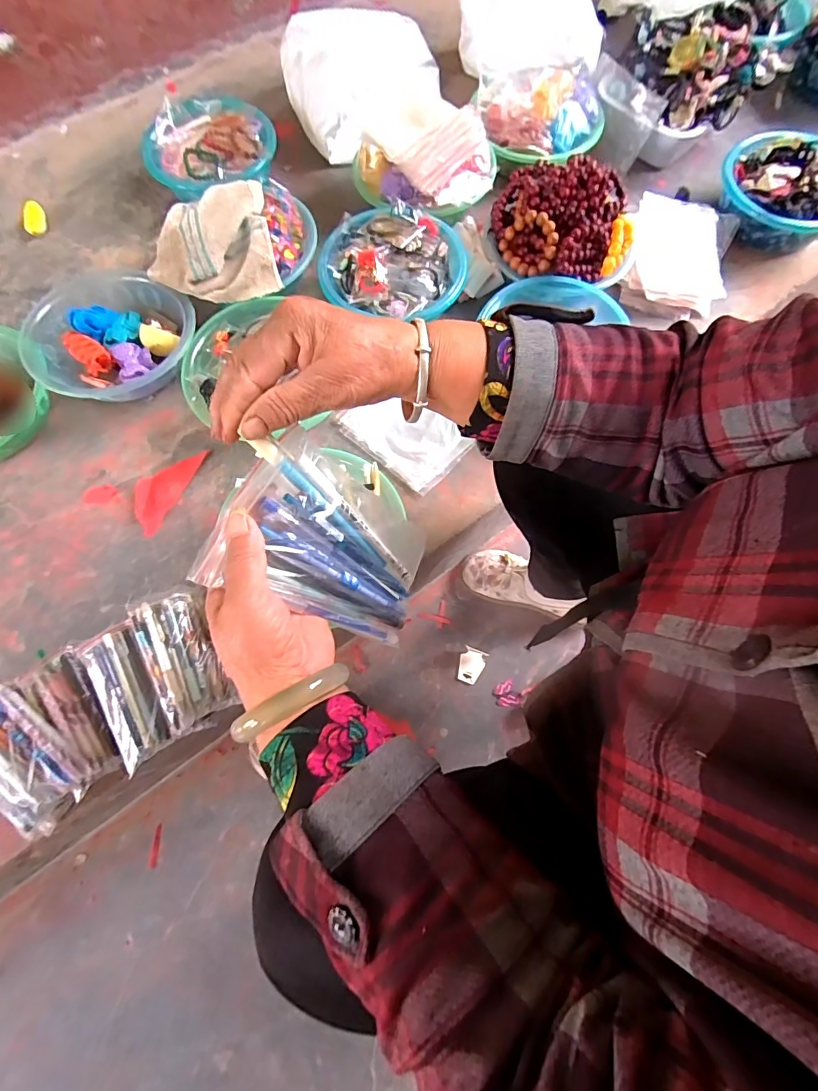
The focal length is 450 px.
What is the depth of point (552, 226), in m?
0.642
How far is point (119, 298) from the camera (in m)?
0.639
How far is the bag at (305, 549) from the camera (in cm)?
32.2
